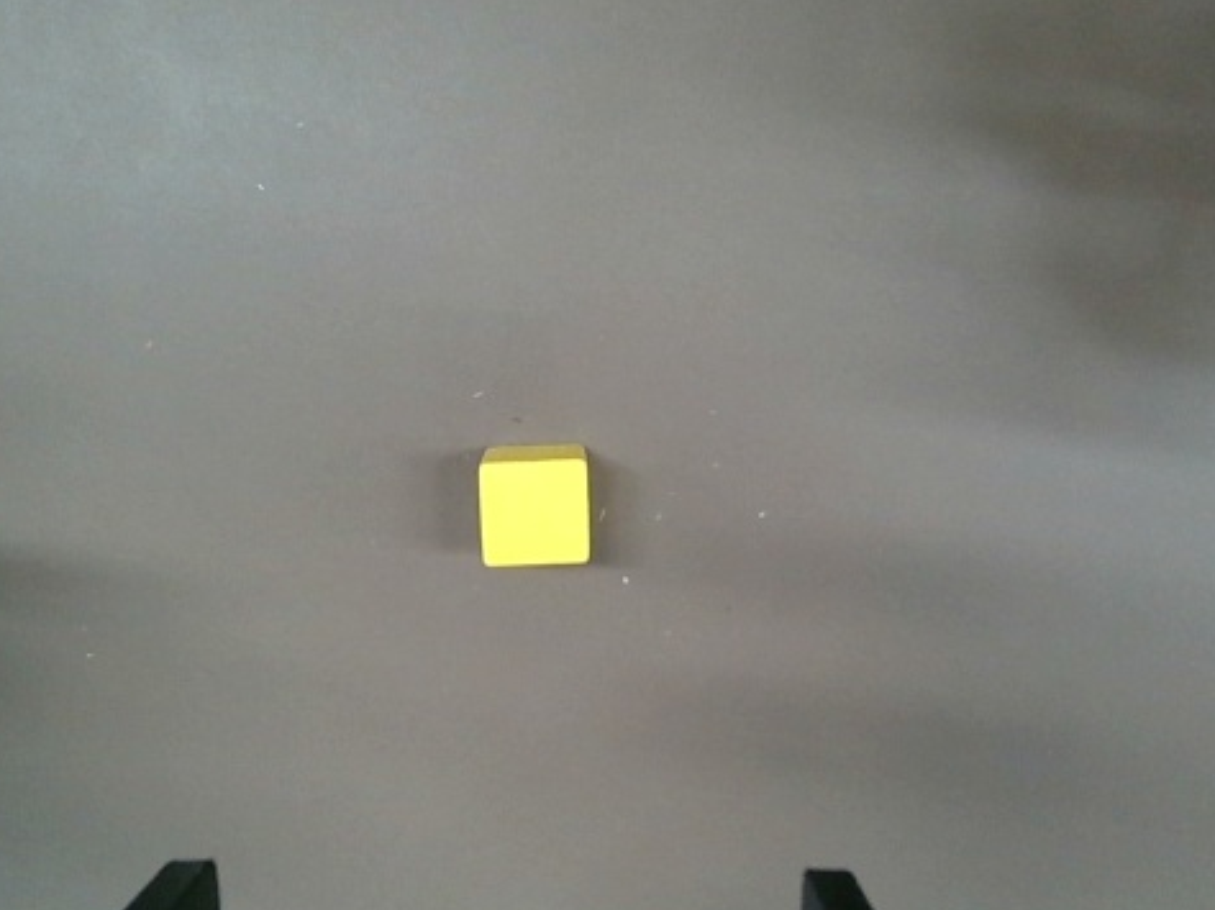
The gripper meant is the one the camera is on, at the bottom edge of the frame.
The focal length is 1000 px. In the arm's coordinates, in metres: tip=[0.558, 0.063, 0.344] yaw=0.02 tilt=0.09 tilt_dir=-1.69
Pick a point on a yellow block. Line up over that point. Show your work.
Yellow block: at (534, 506)
Spot straight below the gripper: (564, 526)
Error right in the image ≈ -0.013 m
Error up in the image ≈ 0.010 m
Image right, in the arm's axes = (cos(yaw), sin(yaw)) = (cos(0.02), sin(0.02)) = (1.000, 0.020)
Image up, in the arm's axes = (-sin(yaw), cos(yaw)) = (-0.020, 1.000)
Move = error right × image right + error up × image up = -0.013 × (1.000, 0.020) + 0.010 × (-0.020, 1.000) = (-0.013, 0.010) m
Target = tip + move = (0.558, 0.063) + (-0.013, 0.010) = (0.545, 0.073) m
Length of the move = √((-0.013)² + 0.010²) = 0.016 m
Lined up before moving (within 0.02 m)? 0.016 < 0.02, so yes
